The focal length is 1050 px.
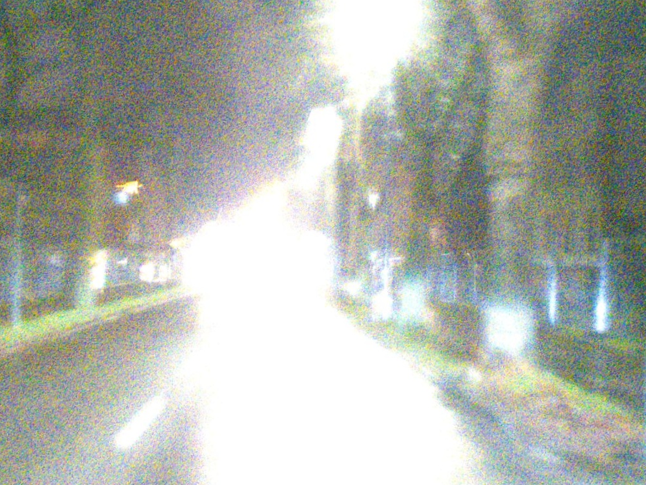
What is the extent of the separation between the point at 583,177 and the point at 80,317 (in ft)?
108

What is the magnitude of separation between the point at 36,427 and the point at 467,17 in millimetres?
7738

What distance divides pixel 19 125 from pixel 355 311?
16.0 m

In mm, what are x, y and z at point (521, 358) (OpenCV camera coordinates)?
(2467, 1380, 13106)

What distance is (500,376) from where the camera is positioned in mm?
12650

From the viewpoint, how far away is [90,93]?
29674 millimetres

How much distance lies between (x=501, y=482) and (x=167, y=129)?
162 feet

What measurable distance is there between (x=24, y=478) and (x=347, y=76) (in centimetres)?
3107

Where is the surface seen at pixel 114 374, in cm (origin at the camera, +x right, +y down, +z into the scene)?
(-283, 170, 1415)

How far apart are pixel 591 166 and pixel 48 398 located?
43.8 m

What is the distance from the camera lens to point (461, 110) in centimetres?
2324

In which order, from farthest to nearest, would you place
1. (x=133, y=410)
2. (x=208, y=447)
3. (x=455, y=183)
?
(x=455, y=183)
(x=133, y=410)
(x=208, y=447)

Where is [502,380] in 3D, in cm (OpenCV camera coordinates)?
(211, 155, 1237)

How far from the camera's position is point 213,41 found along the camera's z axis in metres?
32.6

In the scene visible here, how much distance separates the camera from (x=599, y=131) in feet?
165

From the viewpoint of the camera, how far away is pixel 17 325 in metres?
22.5

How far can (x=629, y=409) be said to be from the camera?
1047 centimetres

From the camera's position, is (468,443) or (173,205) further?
(173,205)

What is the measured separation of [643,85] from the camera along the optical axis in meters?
49.2

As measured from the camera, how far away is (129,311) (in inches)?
1308

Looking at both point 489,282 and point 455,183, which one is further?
point 455,183

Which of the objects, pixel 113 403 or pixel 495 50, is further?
pixel 495 50

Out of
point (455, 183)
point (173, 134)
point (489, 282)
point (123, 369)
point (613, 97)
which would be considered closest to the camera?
point (489, 282)
